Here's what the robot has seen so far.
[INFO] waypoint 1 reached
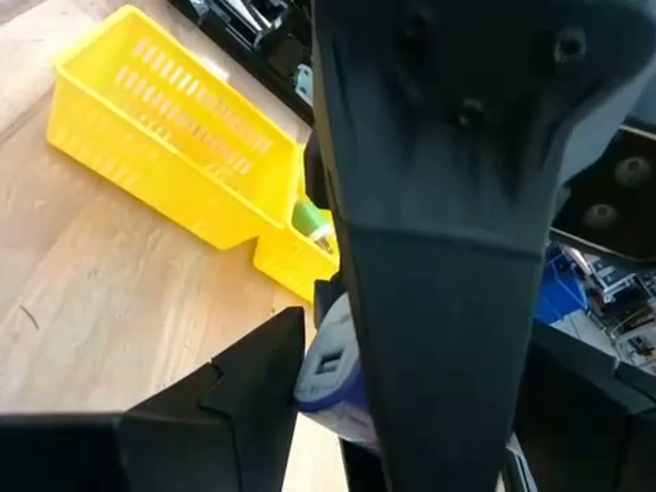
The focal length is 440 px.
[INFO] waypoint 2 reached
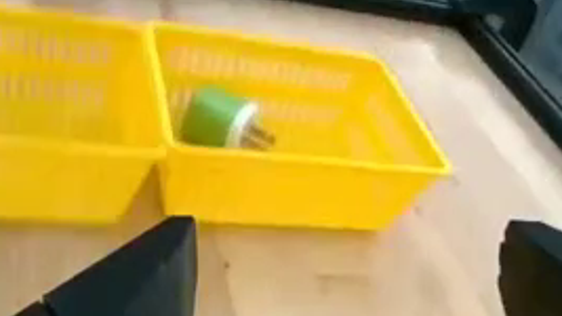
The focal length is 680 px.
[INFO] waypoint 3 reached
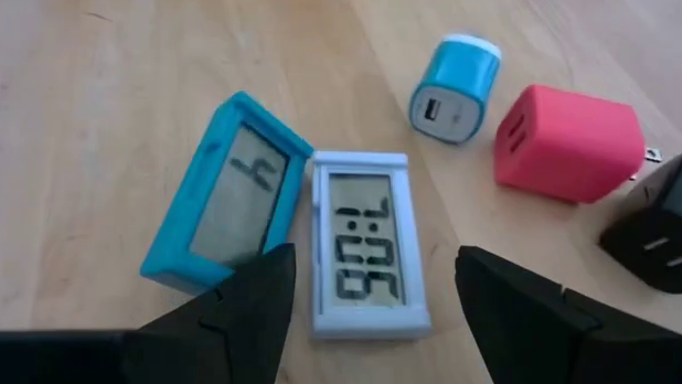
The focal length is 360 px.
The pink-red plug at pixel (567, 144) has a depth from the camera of 0.12 m.
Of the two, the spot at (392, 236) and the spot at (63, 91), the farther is the spot at (63, 91).
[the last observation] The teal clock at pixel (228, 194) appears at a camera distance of 0.11 m.
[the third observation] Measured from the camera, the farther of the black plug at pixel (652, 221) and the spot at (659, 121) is the spot at (659, 121).
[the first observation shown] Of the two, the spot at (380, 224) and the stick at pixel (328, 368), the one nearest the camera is the spot at (380, 224).
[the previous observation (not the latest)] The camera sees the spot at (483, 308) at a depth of 0.36 m.
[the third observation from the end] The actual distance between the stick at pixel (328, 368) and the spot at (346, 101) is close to 0.05 m.
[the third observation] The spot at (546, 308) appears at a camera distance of 0.07 m.
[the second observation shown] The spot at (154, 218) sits 0.34 m from the camera.
